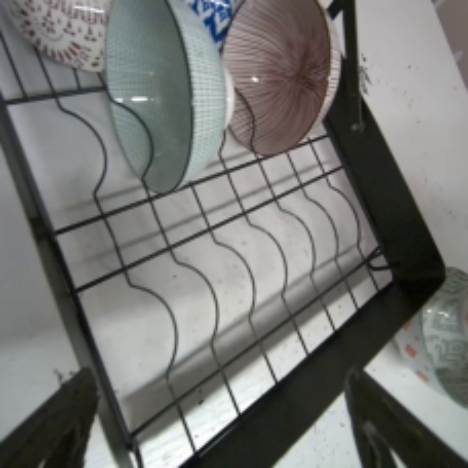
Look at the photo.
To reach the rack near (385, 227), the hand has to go right.
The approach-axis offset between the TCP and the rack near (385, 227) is 171 mm.
